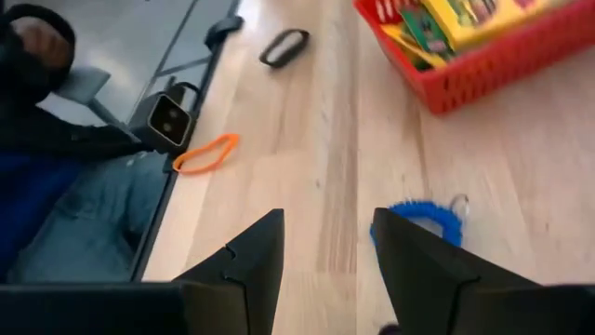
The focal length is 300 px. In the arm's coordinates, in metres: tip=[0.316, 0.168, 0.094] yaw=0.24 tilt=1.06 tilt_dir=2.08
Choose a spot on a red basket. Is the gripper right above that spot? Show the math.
Red basket: pixel (556, 35)
Where the gripper would land: (384, 284)
Error right in the picture ≈ 0.127 m
Error up in the picture ≈ 0.114 m
Picture right, in the arm's axes = (cos(yaw), sin(yaw)) = (cos(0.24), sin(0.24)) = (0.971, 0.238)
Picture up, in the arm's axes = (-sin(yaw), cos(yaw)) = (-0.238, 0.971)
Move = error right × picture right + error up × picture up = 0.127 × (0.971, 0.238) + 0.114 × (-0.238, 0.971) = (0.096, 0.141) m
Target = tip + move = (0.316, 0.168) + (0.096, 0.141) = (0.412, 0.309) m
Distance to move = √(0.096² + 0.141²) = 0.171 m
Lined up (within 0.02 m)? 0.171 ≥ 0.02, so no
